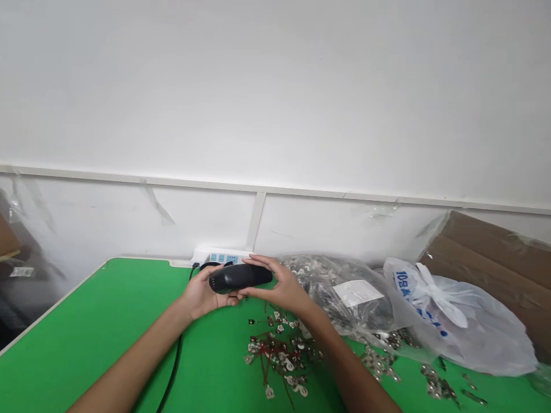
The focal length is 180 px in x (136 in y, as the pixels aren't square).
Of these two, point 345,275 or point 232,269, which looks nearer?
point 232,269

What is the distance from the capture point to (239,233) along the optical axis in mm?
539

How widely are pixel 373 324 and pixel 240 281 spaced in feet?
1.064

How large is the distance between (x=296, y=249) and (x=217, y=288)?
34.3cm

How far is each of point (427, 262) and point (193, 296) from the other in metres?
0.802

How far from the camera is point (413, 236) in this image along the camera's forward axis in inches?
26.82

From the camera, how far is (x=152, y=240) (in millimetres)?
518

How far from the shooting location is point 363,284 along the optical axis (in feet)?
1.571

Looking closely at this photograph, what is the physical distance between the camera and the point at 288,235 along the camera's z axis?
58.1 centimetres

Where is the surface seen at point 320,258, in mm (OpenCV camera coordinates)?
(132, 211, 577)

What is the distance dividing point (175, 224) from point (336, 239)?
0.509 m

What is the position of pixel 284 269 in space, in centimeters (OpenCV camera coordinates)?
(1.5, 16.3, 35.7)

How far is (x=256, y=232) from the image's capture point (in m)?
0.551

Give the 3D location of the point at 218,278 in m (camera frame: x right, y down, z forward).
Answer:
(-0.107, 0.178, 0.325)

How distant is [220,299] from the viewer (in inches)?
14.54

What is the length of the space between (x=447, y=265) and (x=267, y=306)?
609mm

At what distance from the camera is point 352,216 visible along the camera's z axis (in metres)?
0.585

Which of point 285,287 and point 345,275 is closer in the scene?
point 285,287

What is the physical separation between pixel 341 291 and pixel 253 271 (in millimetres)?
250

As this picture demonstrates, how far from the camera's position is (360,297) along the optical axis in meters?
0.455
